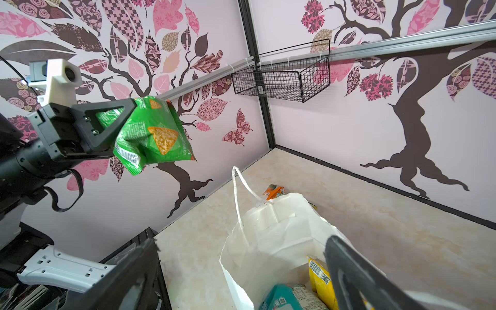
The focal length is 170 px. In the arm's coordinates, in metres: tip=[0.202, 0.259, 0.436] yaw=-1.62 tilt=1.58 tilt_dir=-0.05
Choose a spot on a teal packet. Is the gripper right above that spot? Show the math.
Teal packet: pixel (290, 297)
Where the gripper would land: below the picture
Gap right in the picture ≈ 0.016 m
Gap up in the picture ≈ 0.130 m
Picture right, in the arm's axes = (cos(yaw), sin(yaw)) = (cos(-1.62), sin(-1.62)) = (-0.049, -0.999)
Picture up, in the arm's axes = (-sin(yaw), cos(yaw)) = (0.999, -0.049)
Move = gap right × picture right + gap up × picture up = 0.016 × (-0.049, -0.999) + 0.130 × (0.999, -0.049) = (0.129, -0.022) m
New position = tip + move = (0.202, 0.259) + (0.129, -0.022) = (0.331, 0.237) m
Distance to move = √(0.129² + (-0.022)²) = 0.131 m
Lined up (within 0.02 m)? 0.131 ≥ 0.02, so no
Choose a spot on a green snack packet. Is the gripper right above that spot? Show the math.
Green snack packet: pixel (153, 134)
Where the gripper would land: below the picture
Gap right in the picture ≈ -0.112 m
Gap up in the picture ≈ 0.157 m
Picture right, in the arm's axes = (cos(yaw), sin(yaw)) = (cos(-1.62), sin(-1.62)) = (-0.049, -0.999)
Picture up, in the arm's axes = (-sin(yaw), cos(yaw)) = (0.999, -0.049)
Move = gap right × picture right + gap up × picture up = -0.112 × (-0.049, -0.999) + 0.157 × (0.999, -0.049) = (0.162, 0.104) m
New position = tip + move = (0.202, 0.259) + (0.162, 0.104) = (0.364, 0.363) m
Distance to move = √(0.162² + 0.104²) = 0.193 m
Lined up (within 0.02 m)? 0.193 ≥ 0.02, so no
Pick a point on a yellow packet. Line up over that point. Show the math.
Yellow packet: pixel (319, 279)
Where the gripper would land: below the picture
Gap right in the picture ≈ 0.082 m
Gap up in the picture ≈ 0.143 m
Picture right, in the arm's axes = (cos(yaw), sin(yaw)) = (cos(-1.62), sin(-1.62)) = (-0.049, -0.999)
Picture up, in the arm's axes = (-sin(yaw), cos(yaw)) = (0.999, -0.049)
Move = gap right × picture right + gap up × picture up = 0.082 × (-0.049, -0.999) + 0.143 × (0.999, -0.049) = (0.139, -0.089) m
New position = tip + move = (0.202, 0.259) + (0.139, -0.089) = (0.341, 0.170) m
Distance to move = √(0.139² + (-0.089)²) = 0.165 m
Lined up before the move (within 0.02 m)? 0.165 ≥ 0.02, so no
